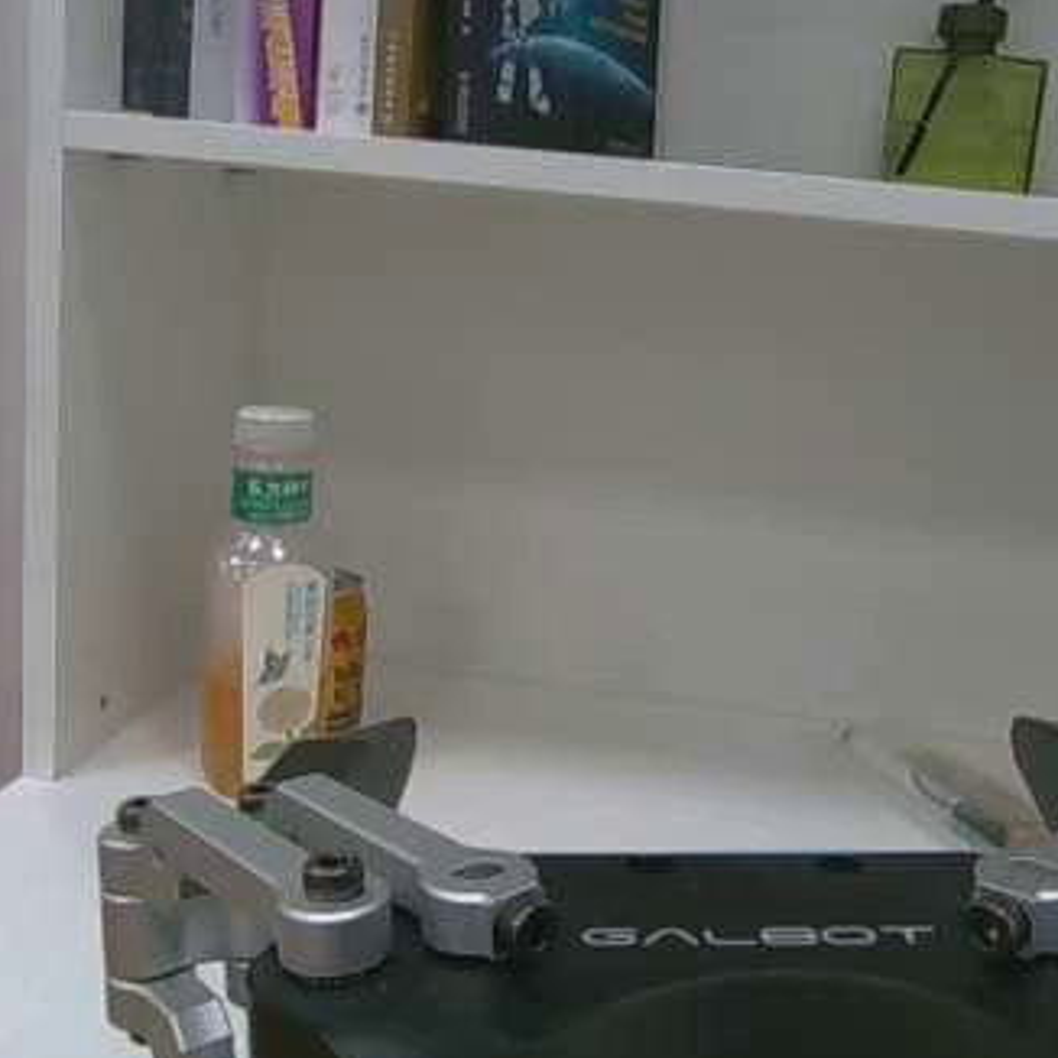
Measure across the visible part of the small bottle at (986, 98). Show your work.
Real size ~ 8.2 cm
Edges: (894, 85), (1038, 106)
Apparent size = sqrt((1038 - 894)**2 + (106 - 85)**2) = 146 px
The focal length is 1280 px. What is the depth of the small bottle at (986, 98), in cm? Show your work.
Depth = focal length * real size / apparent size = 1280 * 8.2 / 146 = 71.9 cm
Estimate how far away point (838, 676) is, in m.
0.828
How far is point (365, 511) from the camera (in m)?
0.846
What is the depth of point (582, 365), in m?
0.815
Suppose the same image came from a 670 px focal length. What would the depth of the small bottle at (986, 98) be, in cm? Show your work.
Depth = focal length * real size / apparent size = 670 * 8.2 / 146 = 37.6 cm
